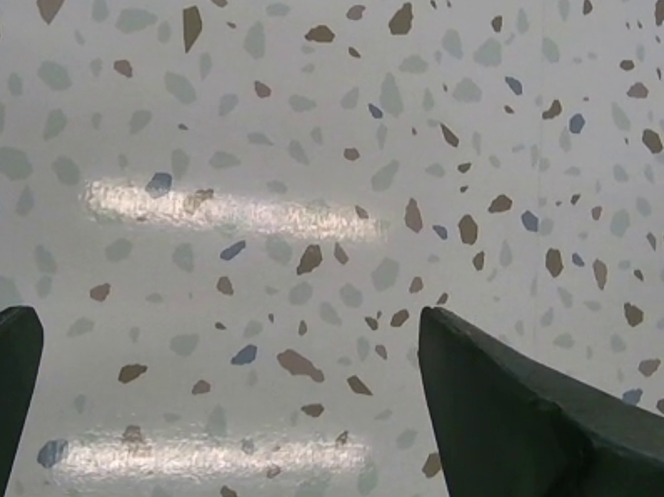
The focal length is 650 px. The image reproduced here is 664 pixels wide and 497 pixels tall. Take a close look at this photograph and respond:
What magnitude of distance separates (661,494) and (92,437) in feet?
1.007

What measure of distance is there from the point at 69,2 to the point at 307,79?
0.456ft

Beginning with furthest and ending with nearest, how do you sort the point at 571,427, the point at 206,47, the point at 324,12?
the point at 324,12
the point at 206,47
the point at 571,427

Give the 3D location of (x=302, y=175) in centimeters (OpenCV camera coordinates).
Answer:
(-1.7, -4.2, 37.6)

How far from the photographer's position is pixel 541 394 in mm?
97

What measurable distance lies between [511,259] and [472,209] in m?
0.043

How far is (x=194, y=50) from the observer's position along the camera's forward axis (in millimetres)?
350

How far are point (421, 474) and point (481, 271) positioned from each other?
130 millimetres

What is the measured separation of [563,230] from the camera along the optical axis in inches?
17.96

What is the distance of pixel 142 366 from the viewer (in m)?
0.334

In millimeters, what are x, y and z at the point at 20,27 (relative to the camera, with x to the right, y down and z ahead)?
(-159, -113, 311)

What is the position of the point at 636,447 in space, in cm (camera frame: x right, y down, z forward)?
(3.3, 2.2, 7.7)

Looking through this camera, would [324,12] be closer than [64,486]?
No

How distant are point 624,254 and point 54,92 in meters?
0.392

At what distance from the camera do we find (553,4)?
0.461 m

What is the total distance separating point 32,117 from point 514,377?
0.289 metres

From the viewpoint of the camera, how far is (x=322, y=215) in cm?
38.1

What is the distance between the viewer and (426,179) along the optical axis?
41.2 cm

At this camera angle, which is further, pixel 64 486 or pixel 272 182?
pixel 272 182

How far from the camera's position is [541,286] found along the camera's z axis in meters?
0.447

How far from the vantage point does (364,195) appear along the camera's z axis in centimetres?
39.3

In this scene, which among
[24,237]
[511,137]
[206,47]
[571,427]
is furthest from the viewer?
[511,137]

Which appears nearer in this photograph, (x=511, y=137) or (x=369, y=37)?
(x=369, y=37)
